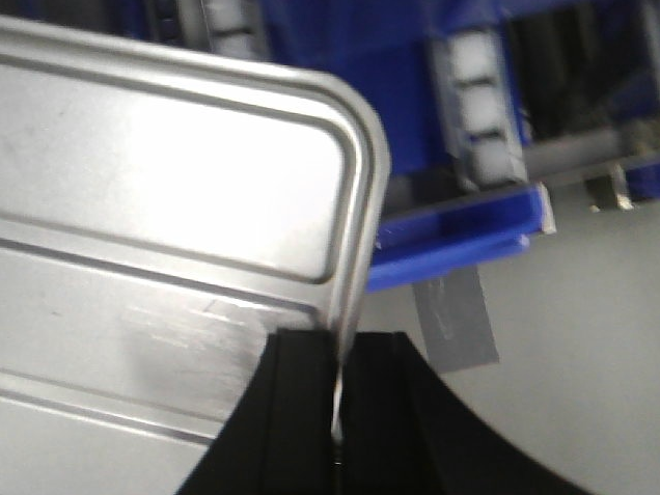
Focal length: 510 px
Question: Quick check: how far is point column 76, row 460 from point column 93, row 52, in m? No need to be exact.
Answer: 0.11 m.

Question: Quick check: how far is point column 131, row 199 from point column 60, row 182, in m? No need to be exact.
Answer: 0.02 m.

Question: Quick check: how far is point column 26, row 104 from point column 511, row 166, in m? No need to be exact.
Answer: 0.29 m.

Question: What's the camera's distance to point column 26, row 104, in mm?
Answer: 128 mm.

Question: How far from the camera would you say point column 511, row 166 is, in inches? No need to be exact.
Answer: 14 in.

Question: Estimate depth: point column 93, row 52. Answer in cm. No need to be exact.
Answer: 12 cm.

